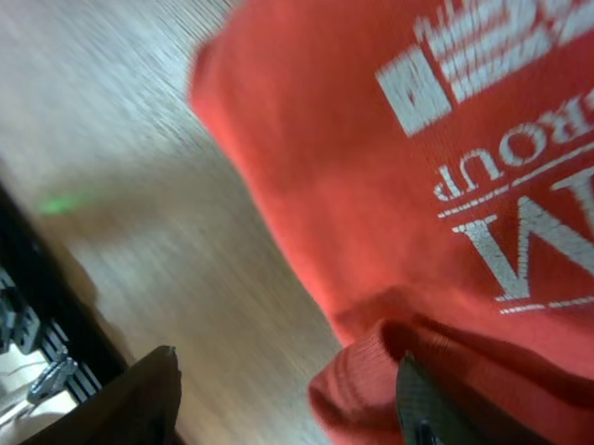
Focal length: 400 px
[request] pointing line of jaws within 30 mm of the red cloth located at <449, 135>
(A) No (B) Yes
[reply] A
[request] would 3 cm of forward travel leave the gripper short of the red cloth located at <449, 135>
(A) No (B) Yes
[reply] A
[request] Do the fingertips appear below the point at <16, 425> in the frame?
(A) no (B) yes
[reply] A
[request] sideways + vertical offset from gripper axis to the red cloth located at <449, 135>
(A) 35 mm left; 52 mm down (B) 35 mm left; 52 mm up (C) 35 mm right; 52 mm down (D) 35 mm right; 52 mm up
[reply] D
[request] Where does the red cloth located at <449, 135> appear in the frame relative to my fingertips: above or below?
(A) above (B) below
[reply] A
